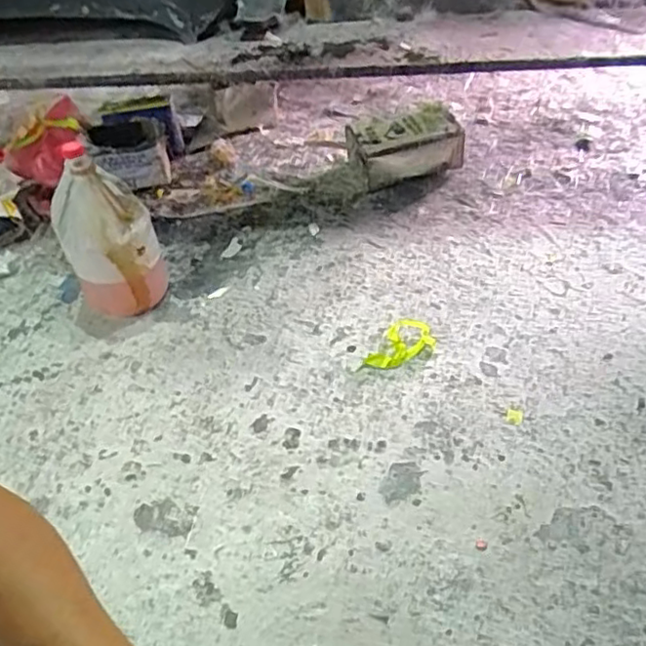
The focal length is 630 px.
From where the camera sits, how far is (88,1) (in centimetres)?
198.8

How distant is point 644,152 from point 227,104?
3.303 feet

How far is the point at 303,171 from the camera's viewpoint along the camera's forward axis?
1.509 meters

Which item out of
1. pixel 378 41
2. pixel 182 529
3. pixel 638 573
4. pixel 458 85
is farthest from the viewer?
pixel 378 41

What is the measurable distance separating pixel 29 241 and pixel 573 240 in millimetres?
1121

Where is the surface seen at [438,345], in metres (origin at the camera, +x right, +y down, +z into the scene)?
(0.203, 0.040, 1.103)

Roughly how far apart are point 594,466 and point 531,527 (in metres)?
0.144

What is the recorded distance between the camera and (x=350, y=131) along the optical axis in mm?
1475

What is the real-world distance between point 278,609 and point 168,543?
182 millimetres

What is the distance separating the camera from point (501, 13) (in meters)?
2.048

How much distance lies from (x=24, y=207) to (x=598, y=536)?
4.181 ft

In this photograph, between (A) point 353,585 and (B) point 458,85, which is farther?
(B) point 458,85

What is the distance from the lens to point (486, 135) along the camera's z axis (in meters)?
1.575

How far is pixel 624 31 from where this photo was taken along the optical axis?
176.2 cm

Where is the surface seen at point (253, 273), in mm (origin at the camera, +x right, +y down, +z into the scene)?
(-138, -98, 1276)

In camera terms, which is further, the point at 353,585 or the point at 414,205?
the point at 414,205

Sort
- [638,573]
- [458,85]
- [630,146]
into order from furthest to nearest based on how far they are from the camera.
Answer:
[458,85] > [630,146] > [638,573]

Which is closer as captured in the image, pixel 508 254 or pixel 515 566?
pixel 515 566

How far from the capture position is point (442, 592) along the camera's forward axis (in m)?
0.813

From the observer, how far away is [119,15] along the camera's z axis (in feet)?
6.588

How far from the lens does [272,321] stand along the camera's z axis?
46.27 inches

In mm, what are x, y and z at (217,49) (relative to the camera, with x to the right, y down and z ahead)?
(-335, -869, 2042)

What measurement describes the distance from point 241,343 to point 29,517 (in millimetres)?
754
